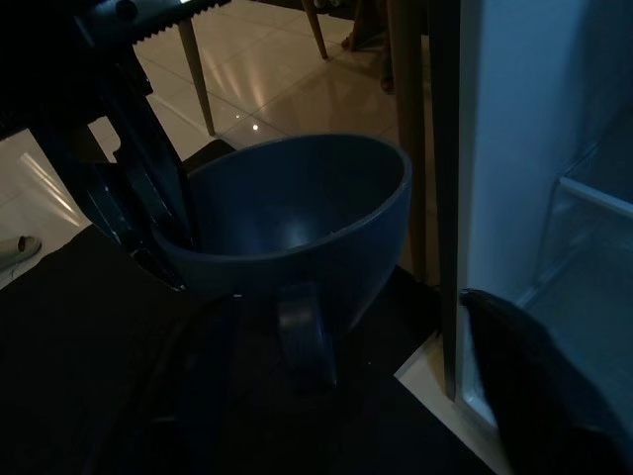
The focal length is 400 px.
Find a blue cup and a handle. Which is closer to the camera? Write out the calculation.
Blue cup: at (298, 232), depth ≈ 19.2 cm
Handle: at (302, 331), depth ≈ 9.4 cm
Comparison: 9.4 < 19.2
Closer to the camera: handle
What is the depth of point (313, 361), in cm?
9.3
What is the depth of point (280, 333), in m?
0.096
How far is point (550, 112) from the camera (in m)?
0.297
